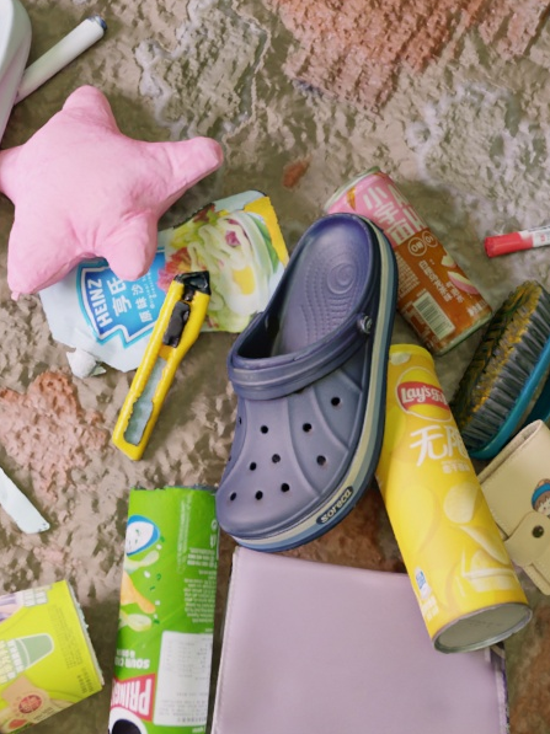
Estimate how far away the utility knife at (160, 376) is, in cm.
83.7
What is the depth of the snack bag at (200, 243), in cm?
86.1
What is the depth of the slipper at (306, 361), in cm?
78.4
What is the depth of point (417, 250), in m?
0.84
